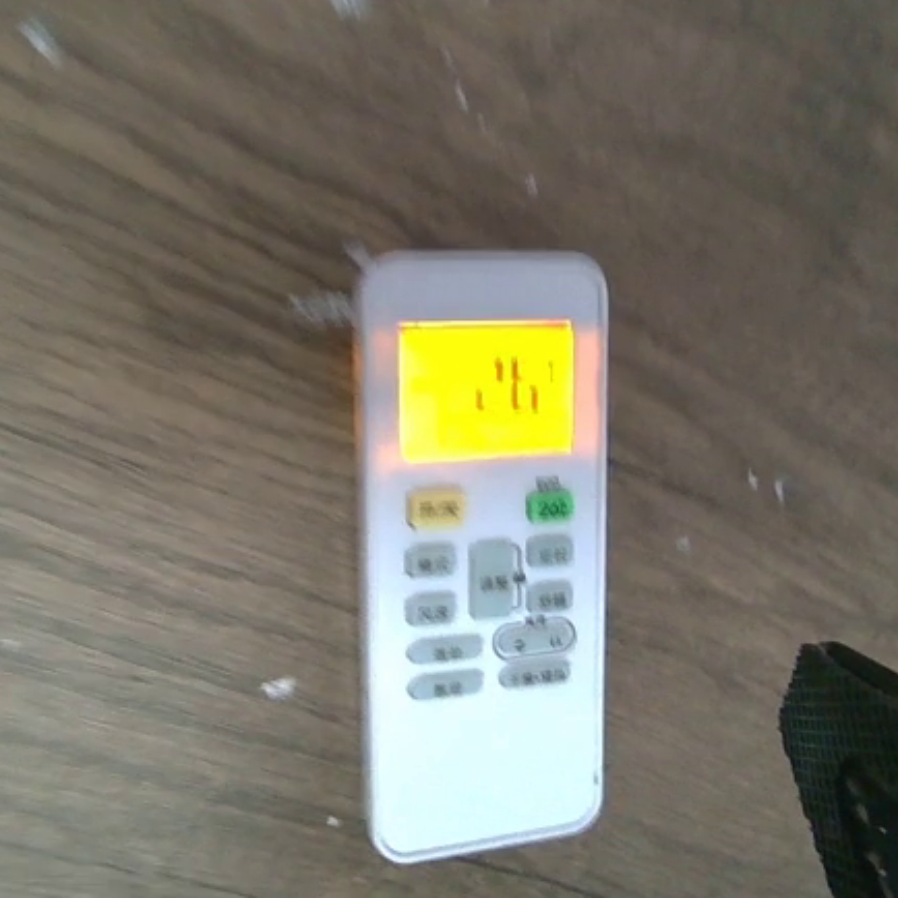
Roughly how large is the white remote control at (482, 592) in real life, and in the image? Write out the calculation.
Physical size ≈ 13.2 cm
Opposite edges: (482, 253), (482, 849)
Size in the image = 849 − 253 = 596 px
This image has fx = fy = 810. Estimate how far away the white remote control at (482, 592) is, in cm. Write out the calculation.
Depth = focal length × physical size ÷ size in the image = 810 × 13.2 ÷ 596 = 17.9 cm
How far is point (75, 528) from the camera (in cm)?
16.8
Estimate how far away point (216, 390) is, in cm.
17.3
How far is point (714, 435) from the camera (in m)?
0.205
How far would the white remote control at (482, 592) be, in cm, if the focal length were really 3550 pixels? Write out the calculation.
Depth = focal length × physical size ÷ size in the image = 3550 × 13.2 ÷ 596 = 78.6 cm
